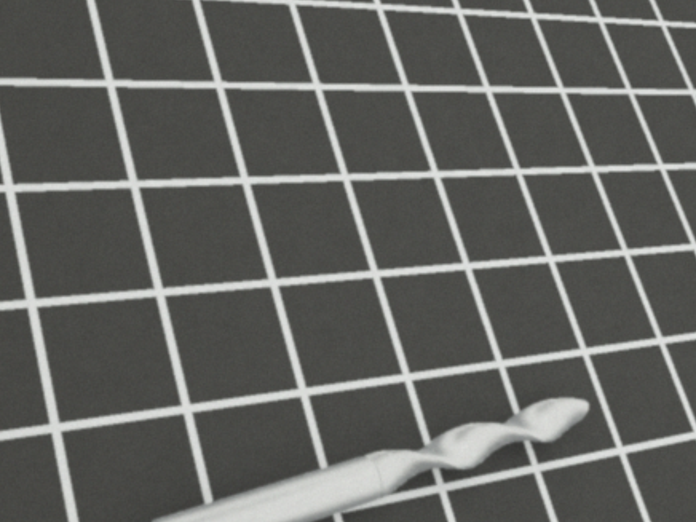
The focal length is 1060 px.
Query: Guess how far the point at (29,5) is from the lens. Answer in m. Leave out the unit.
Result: 0.267
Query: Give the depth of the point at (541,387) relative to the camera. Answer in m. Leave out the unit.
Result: 0.277
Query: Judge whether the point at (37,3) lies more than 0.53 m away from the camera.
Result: No.
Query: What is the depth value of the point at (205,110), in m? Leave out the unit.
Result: 0.274
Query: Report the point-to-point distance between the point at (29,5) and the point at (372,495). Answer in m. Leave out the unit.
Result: 0.146
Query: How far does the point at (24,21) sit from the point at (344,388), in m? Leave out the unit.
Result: 0.119
